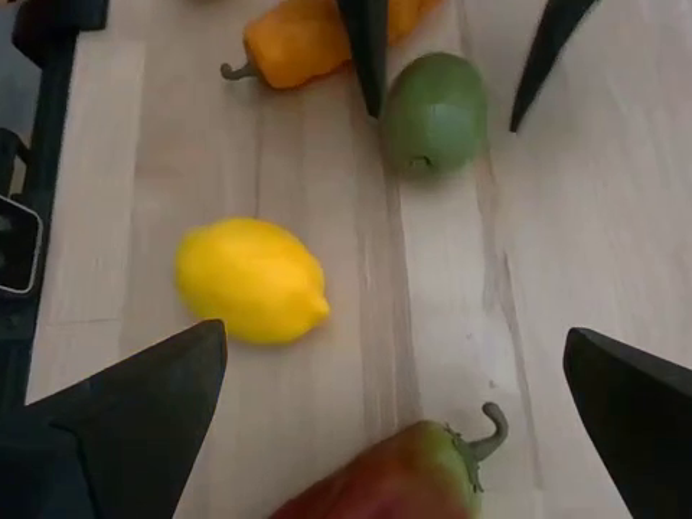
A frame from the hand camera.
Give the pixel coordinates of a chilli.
(389, 473)
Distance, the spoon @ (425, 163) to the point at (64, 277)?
Not in frame
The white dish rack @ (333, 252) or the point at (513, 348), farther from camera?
White dish rack not visible
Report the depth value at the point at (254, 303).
Approx. 0.184 m
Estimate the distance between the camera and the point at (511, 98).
Approx. 0.242 m
